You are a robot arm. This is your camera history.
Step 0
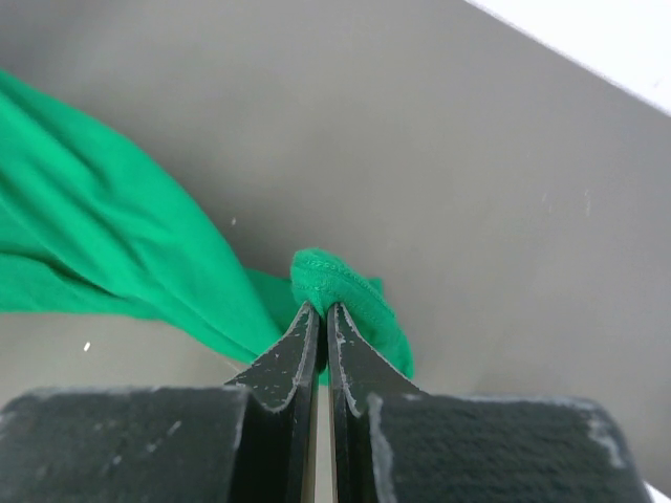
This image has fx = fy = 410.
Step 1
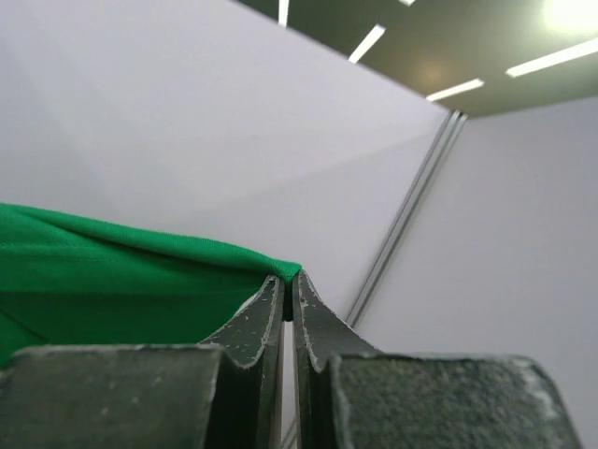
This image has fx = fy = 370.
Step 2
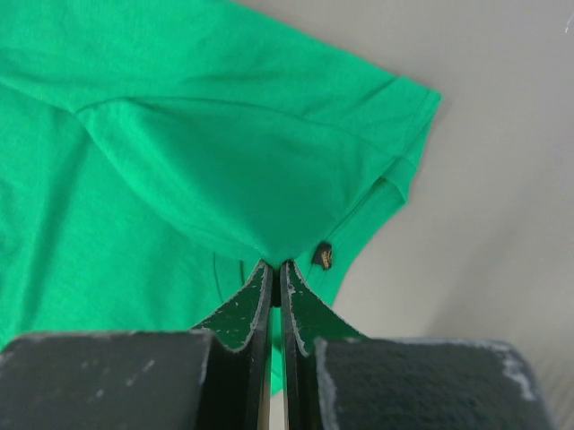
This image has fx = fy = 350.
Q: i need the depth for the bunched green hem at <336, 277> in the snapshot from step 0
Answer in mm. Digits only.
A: 144
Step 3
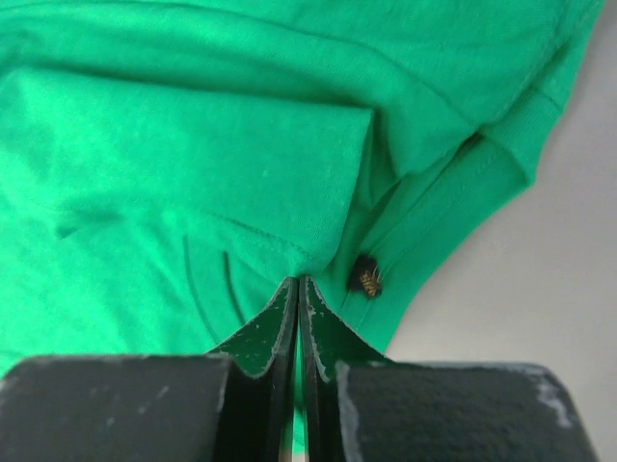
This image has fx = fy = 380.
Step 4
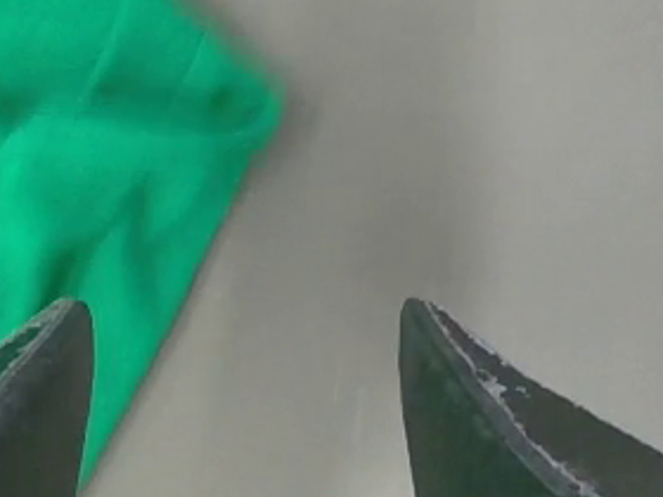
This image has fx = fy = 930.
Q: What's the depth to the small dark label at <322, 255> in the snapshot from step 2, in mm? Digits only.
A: 249
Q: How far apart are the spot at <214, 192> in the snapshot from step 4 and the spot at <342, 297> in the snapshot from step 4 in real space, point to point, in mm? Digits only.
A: 37
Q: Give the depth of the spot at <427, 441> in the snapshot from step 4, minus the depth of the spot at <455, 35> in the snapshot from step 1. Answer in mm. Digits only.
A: -1878
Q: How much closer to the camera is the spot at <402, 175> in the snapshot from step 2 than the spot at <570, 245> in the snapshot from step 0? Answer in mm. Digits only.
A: 203
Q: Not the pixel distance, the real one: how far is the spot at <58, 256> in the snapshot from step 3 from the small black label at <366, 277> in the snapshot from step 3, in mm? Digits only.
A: 159
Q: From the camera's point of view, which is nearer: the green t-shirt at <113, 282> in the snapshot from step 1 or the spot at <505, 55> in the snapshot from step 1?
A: green t-shirt at <113, 282> in the snapshot from step 1
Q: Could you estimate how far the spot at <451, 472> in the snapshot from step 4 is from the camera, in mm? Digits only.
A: 116
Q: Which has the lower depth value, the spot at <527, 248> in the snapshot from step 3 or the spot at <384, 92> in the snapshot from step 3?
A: spot at <384, 92> in the snapshot from step 3
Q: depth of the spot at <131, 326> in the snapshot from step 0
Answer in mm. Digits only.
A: 400
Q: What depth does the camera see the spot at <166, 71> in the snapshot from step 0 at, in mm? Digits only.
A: 466
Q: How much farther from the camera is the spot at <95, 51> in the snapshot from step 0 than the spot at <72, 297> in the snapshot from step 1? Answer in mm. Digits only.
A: 313
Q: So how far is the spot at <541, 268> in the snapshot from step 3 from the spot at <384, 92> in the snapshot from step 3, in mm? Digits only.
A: 89
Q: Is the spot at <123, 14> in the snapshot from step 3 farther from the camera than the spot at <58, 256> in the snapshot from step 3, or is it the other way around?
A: spot at <58, 256> in the snapshot from step 3
